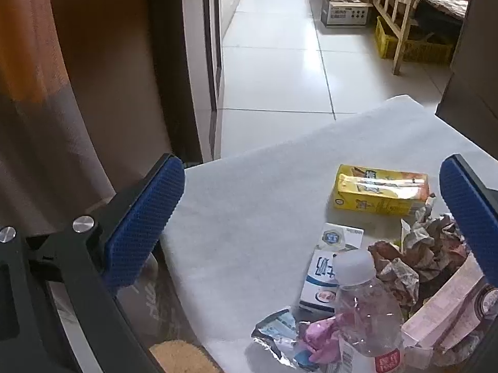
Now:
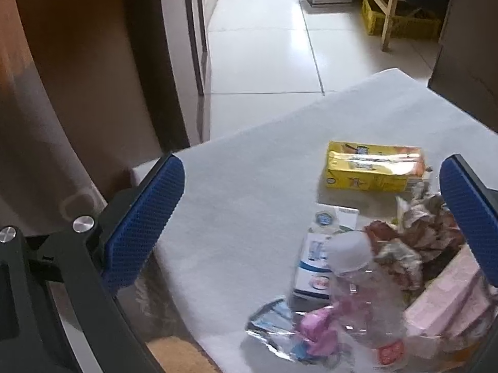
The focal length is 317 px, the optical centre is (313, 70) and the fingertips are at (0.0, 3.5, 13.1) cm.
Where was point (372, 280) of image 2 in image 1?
[372, 295]
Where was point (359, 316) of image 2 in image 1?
[360, 327]
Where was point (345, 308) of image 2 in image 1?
[348, 320]
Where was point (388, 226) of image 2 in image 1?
[391, 246]
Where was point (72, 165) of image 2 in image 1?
[99, 177]
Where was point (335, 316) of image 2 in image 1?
[338, 327]
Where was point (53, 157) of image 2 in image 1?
[82, 170]
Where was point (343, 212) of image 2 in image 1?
[350, 232]
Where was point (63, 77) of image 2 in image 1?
[91, 91]
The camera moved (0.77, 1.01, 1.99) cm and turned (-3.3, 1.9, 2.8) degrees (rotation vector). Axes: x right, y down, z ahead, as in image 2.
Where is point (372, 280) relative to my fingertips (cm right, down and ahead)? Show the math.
Match in image 1: (372, 295)
Lens distortion: too large to triangulate
Depth ≈ 18.3 cm
Right of the camera ≈ 4.1 cm
Down from the camera ≈ 14.7 cm
From the fingertips = (right, down, depth) − fingertips = (4.1, 14.7, 18.3) − (0.0, 3.5, 13.1) = (4.1, 11.2, 5.2) cm
Between the fingers? no
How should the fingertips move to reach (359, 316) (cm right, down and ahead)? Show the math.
Match in image 1: (360, 327)
Lens distortion: too large to triangulate
Depth ≈ 17.5 cm
Right of the camera ≈ 3.3 cm
Down from the camera ≈ 17.7 cm
From the fingertips = (right, down, depth) − fingertips = (3.3, 17.7, 17.5) − (0.0, 3.5, 13.1) = (3.3, 14.2, 4.4) cm
Between the fingers? no
